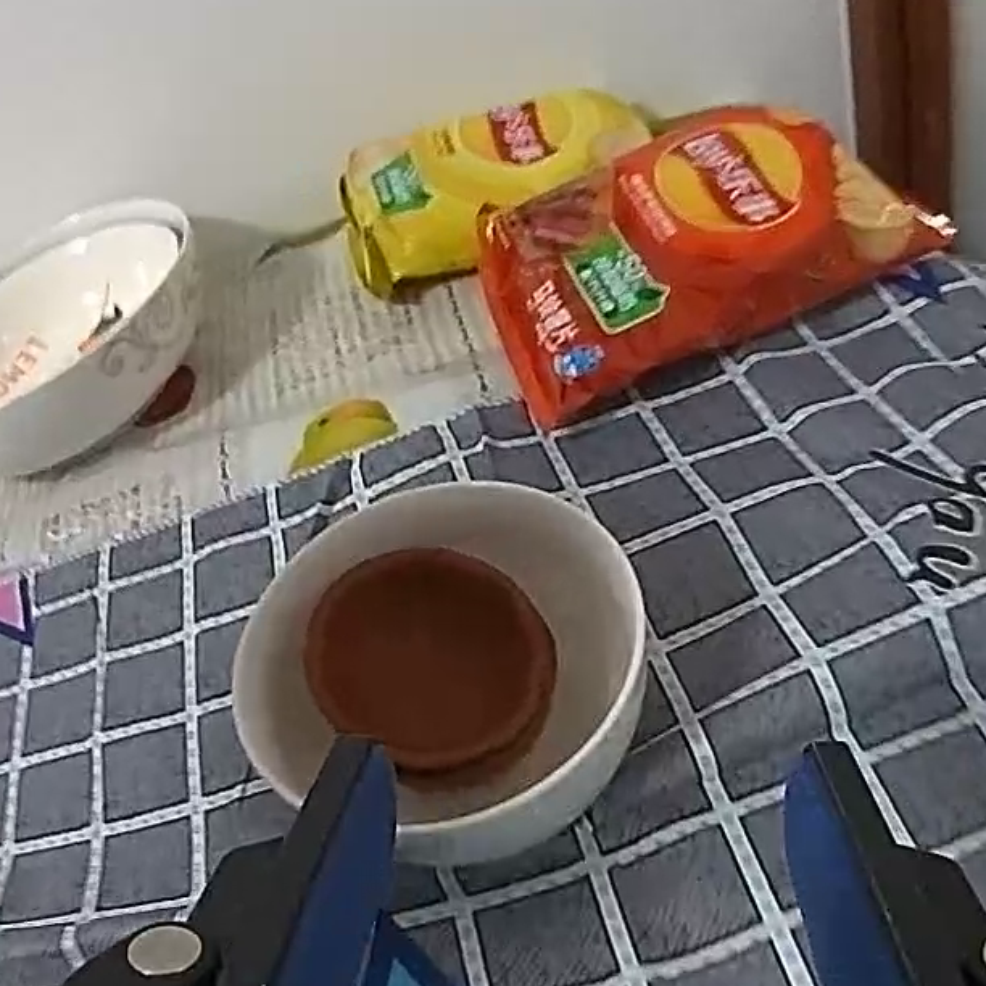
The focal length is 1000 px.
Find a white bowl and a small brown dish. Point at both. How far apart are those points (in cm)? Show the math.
White bowl: pixel (535, 537), depth ≈ 30.9 cm
Small brown dish: pixel (427, 653), depth ≈ 29.1 cm
Difference across the image ≈ 4.6 cm
Depth difference = 30.9 − 29.1 = 1.8 cm
Distance = √(difference across the image² + depth difference²) = √(4.6² + 1.8²) = 4.9 cm
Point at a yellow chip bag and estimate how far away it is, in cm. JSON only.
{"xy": [419, 187], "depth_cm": 48.0}
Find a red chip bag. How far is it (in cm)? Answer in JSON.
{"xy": [741, 216], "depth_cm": 40.3}
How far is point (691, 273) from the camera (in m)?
0.395
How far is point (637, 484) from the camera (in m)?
0.380
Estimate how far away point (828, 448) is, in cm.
37.5
